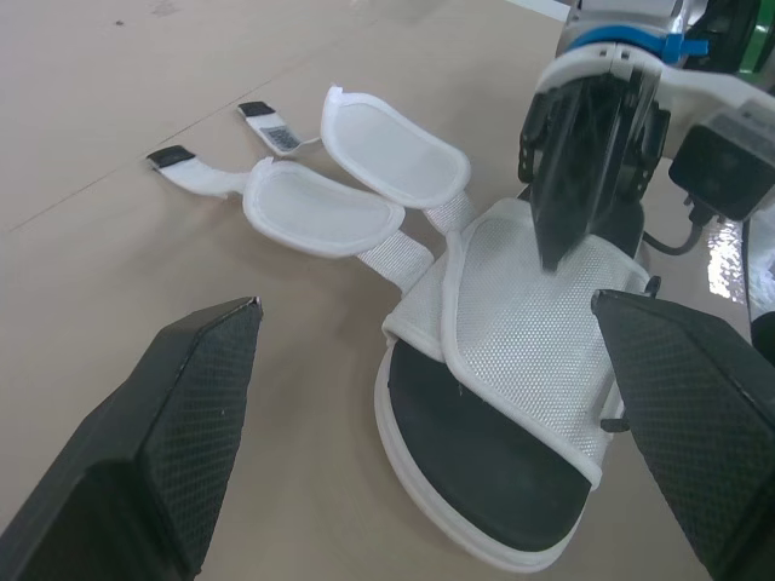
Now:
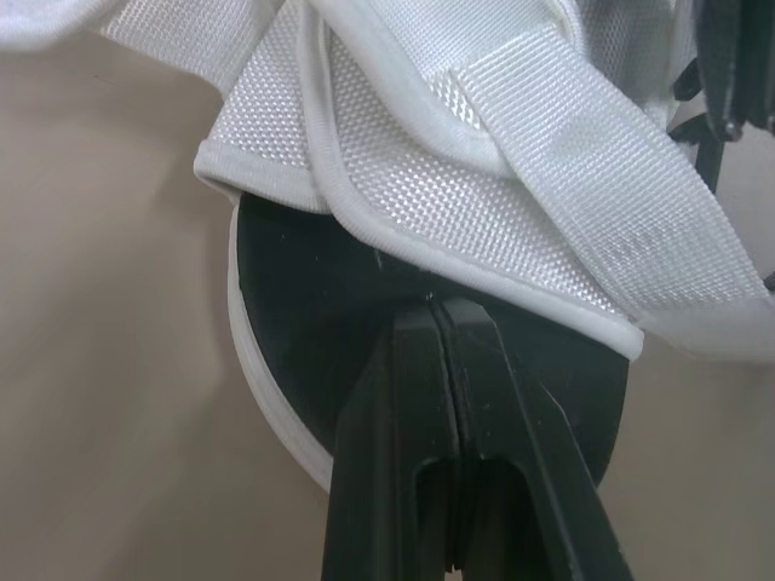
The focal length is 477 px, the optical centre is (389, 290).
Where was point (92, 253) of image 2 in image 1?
[292, 347]
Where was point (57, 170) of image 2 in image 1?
[277, 307]
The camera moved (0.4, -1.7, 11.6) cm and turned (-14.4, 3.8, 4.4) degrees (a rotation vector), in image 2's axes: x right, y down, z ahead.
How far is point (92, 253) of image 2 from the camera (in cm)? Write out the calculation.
In image 1: (292, 347)
Lens distortion: small
Corrected for the turn = (292, 347) rotated by (14.4, -3.8, -4.4) degrees = (259, 235)
Parallax in x = 259 - 92 = 167 px
Pixels from centre = 259 - 389 = -130 px
Depth = (focal length × move right - pixels from centre × move ahead) / parallax = (477 × 0.4 - (-130) × 11.6) / 167 = (190.8 - (-1508)) / 167 = 1698.8 / 167 = 10.2 cm
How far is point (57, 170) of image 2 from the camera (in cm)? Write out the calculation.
In image 1: (277, 307)
Lens distortion: small
Corrected for the turn = (277, 307) rotated by (14.4, -3.8, -4.4) degrees = (237, 195)
Parallax in x = 237 - 57 = 180 px
Pixels from centre = 237 - 389 = -152 px
Depth = (focal length × move right - pixels from centre × move ahead) / parallax = (477 × 0.4 - (-152) × 11.6) / 180 = (190.8 - (-1763.2)) / 180 = 1954 / 180 = 10.9 cm
